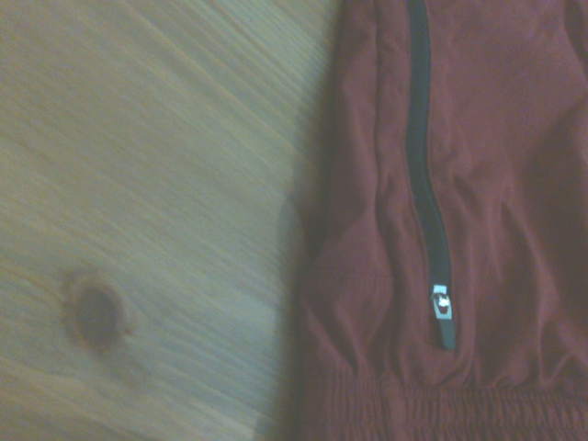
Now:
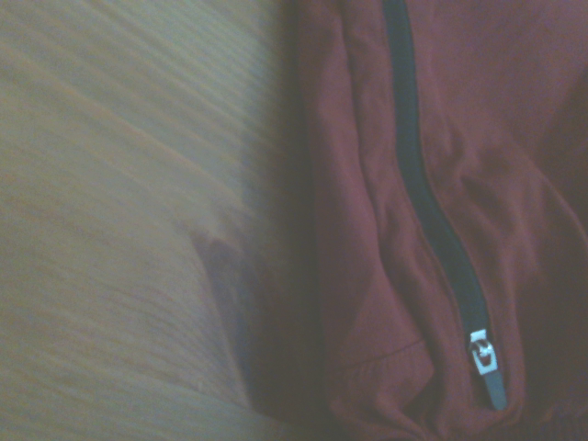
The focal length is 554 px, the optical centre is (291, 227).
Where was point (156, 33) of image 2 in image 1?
[283, 57]
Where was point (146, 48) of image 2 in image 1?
[275, 67]
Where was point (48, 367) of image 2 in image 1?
[195, 284]
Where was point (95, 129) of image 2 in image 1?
[238, 120]
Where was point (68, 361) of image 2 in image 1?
[208, 283]
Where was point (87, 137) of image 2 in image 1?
[232, 125]
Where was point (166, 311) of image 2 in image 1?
[273, 260]
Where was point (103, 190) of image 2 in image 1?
[239, 165]
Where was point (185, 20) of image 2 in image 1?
[302, 50]
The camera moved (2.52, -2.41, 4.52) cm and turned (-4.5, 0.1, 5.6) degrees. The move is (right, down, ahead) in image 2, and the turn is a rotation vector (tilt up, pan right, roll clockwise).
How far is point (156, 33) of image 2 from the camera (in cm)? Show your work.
In image 1: (283, 57)
Lens distortion: small
Without the rotation = (283, 57) rotated by (4.5, -0.1, -5.6) degrees = (263, 10)
Shift in x = 263 - 156 = 107 px
Pixels from centre = 263 - 291 = -28 px
Depth = (focal length · move right - pixels from centre · move ahead) / shift = (554 · 2.52 - (-28) · 4.52) / 107 = (1396.08 - (-126.56)) / 107 = 1522.64 / 107 = 14.2 cm
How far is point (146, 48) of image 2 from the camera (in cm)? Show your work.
In image 1: (275, 67)
Lens distortion: small
Without the rotation = (275, 67) rotated by (4.5, -0.1, -5.6) degrees = (255, 21)
Shift in x = 255 - 146 = 109 px
Pixels from centre = 255 - 291 = -36 px
Depth = (focal length · move right - pixels from centre · move ahead) / shift = (554 · 2.52 - (-36) · 4.52) / 109 = (1396.08 - (-162.72)) / 109 = 1558.8 / 109 = 14.3 cm
